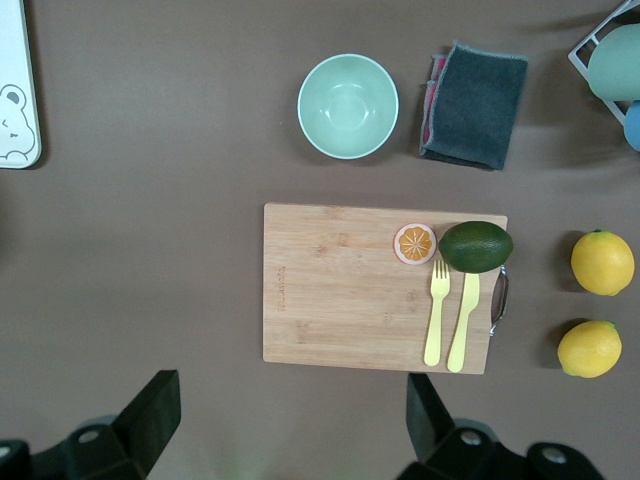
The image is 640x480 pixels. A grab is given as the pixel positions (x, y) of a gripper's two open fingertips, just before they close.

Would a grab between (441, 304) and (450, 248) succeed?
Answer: No

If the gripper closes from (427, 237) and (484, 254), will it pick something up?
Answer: No

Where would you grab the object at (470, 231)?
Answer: [[471, 276], [474, 212]]

